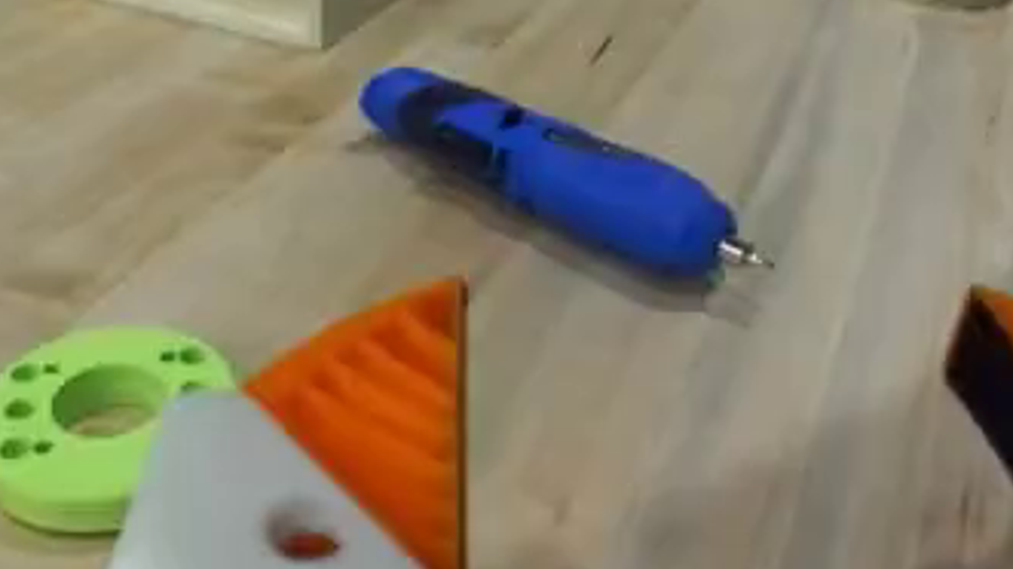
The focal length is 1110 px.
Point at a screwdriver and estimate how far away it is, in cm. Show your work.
Position in the image: (546, 175)
Edge pixels: (536, 223), (581, 129)
Apparent span = √((581 − 536)² + (223 − 129)²) = 104 px
Physical span ≈ 4.7 cm
Depth = focal length × physical span ÷ apparent span = 1110 × 4.7 ÷ 104 = 50.2 cm
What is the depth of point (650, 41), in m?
0.704
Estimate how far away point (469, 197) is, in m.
0.539
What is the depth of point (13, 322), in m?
0.444
